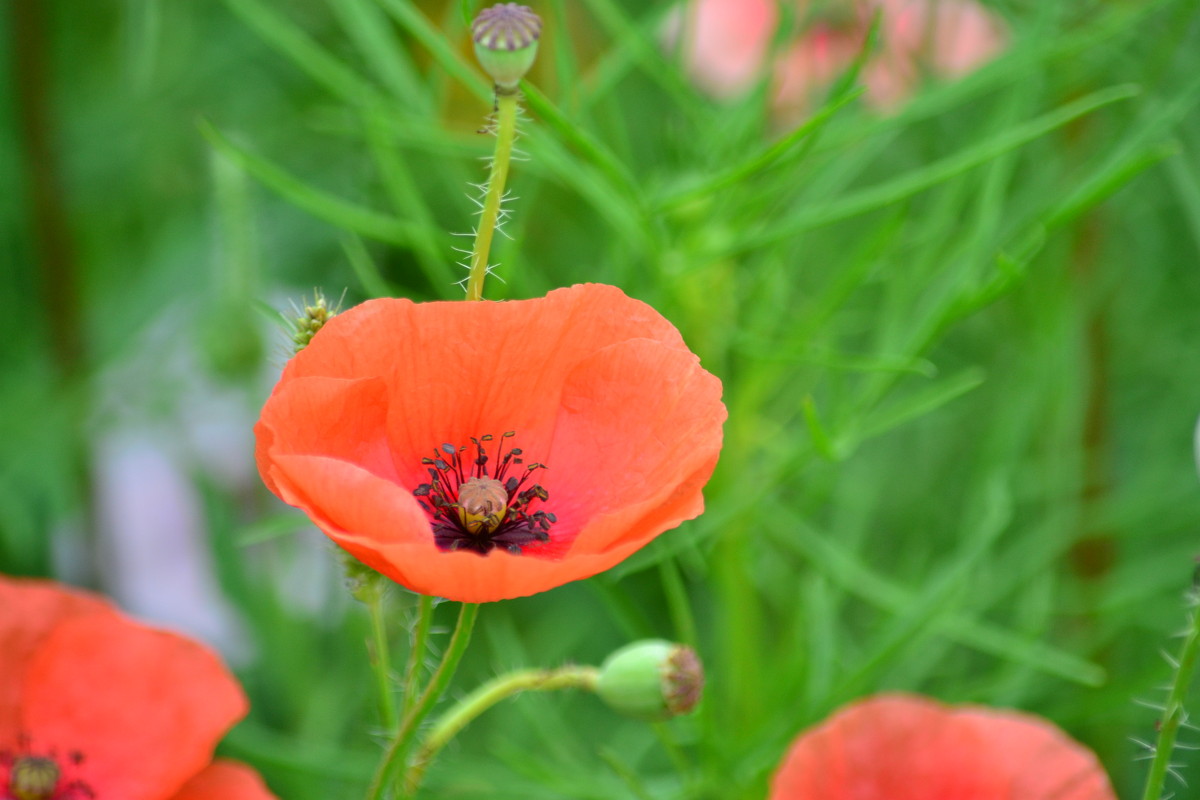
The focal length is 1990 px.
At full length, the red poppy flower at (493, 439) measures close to 62 mm.
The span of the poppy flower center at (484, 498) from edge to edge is 21 mm.
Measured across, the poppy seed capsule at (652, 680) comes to 12 mm.
